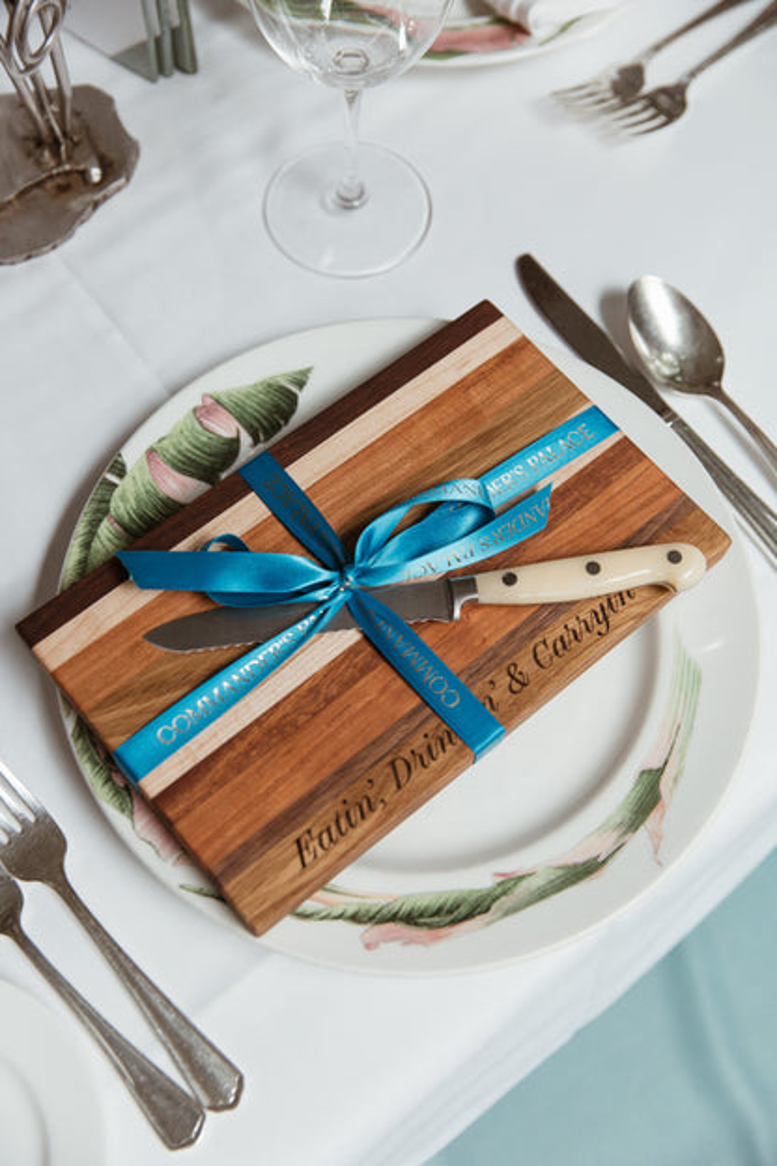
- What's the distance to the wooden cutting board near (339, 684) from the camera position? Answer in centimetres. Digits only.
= 61.5
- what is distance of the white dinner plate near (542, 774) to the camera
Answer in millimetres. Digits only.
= 630
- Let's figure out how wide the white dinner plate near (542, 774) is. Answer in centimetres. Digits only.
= 24.4
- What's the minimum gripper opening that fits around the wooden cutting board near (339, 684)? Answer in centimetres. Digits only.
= 15.1
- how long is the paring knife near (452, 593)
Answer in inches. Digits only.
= 8.4
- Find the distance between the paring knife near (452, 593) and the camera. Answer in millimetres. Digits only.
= 625
